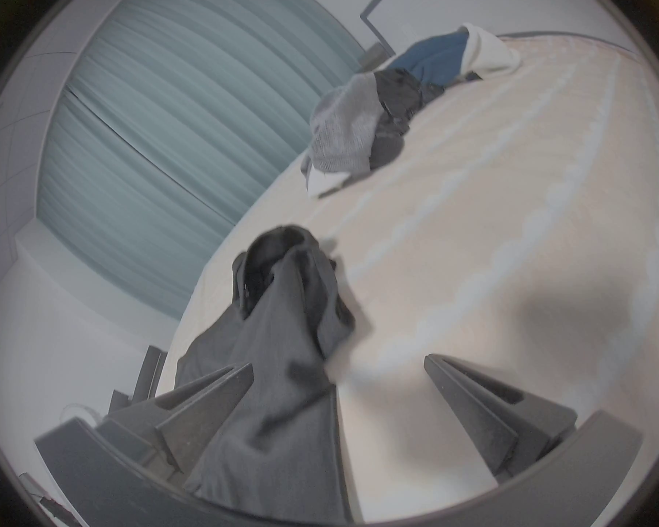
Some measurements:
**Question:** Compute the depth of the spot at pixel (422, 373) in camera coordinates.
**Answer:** 3.1 in.

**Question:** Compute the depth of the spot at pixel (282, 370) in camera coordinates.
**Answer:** 4.8 in.

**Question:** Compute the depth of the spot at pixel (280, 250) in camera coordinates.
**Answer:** 8.0 in.

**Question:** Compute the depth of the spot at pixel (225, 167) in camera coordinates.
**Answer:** 48.2 in.

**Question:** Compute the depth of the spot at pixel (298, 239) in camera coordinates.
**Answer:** 7.3 in.

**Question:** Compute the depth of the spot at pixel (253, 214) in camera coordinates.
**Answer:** 31.2 in.

